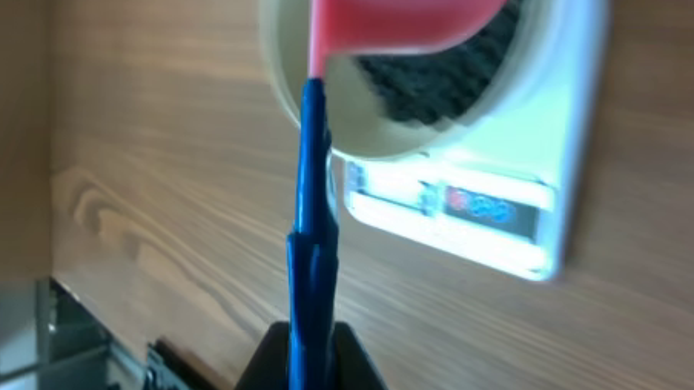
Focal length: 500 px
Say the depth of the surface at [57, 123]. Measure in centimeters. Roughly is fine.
81
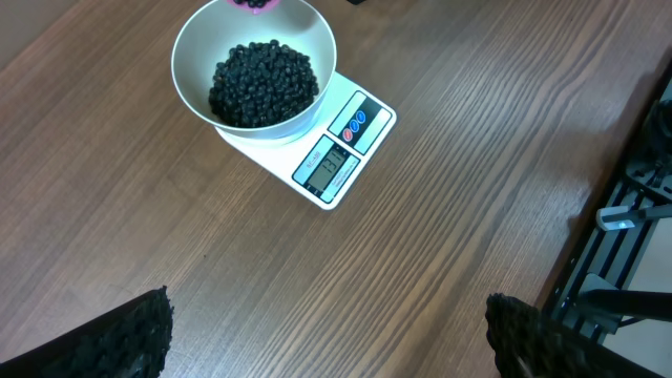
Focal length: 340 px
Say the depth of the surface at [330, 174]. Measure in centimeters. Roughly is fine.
40
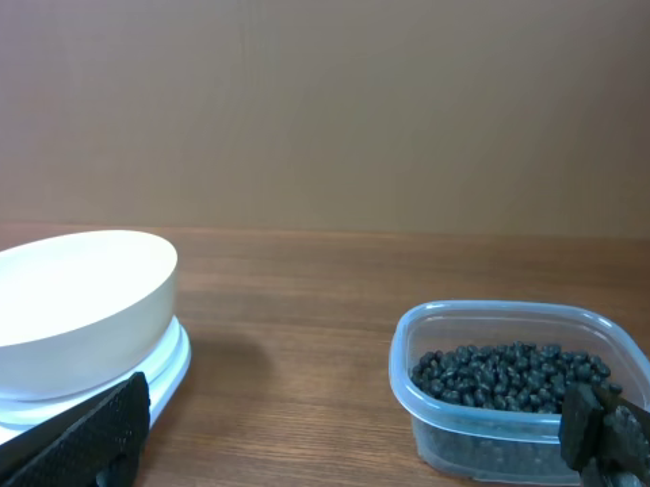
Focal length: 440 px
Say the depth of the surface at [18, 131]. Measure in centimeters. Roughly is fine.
67
